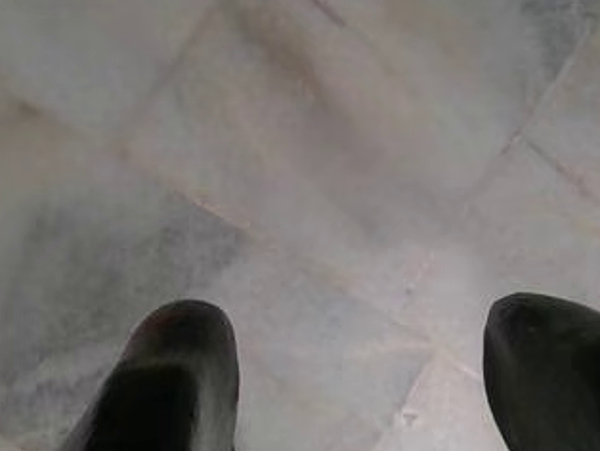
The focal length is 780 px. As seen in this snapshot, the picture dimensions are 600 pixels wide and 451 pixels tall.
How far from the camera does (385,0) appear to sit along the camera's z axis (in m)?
0.694

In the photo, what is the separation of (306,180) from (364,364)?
6.42 inches

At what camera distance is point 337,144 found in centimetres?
67.4

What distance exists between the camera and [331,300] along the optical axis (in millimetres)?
654

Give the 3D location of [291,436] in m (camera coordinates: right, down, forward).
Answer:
(-0.008, 0.176, 0.636)

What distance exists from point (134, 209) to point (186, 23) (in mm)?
169

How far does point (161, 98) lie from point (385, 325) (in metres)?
0.274

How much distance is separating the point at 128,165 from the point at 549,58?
0.378 metres

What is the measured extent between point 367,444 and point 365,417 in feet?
0.072

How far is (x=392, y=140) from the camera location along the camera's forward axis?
2.217ft

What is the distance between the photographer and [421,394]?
0.643m

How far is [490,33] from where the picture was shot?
0.693 meters

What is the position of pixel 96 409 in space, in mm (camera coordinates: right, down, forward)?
(-18, 17, 69)

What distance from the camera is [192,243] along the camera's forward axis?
25.95 inches

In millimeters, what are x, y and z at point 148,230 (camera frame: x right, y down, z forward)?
(-130, 5, 660)

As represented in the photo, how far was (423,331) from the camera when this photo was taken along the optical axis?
651 mm

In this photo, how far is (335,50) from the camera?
68.6 cm

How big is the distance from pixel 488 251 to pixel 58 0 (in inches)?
17.06
